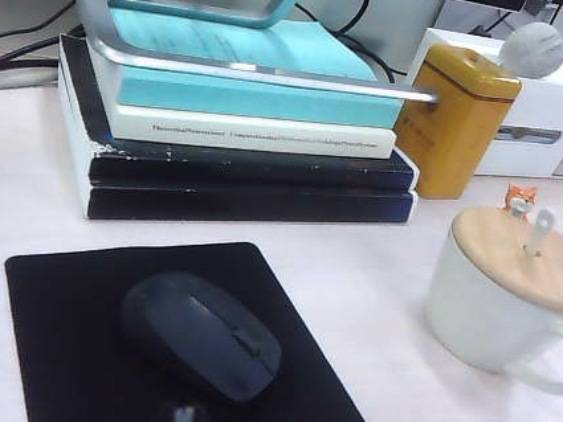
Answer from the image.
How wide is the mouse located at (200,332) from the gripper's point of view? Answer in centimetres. 5.5 centimetres.
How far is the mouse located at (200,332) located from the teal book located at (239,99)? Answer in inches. 8.2 inches.
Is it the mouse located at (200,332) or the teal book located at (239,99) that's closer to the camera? The mouse.
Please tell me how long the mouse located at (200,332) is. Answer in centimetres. 9.4 centimetres.
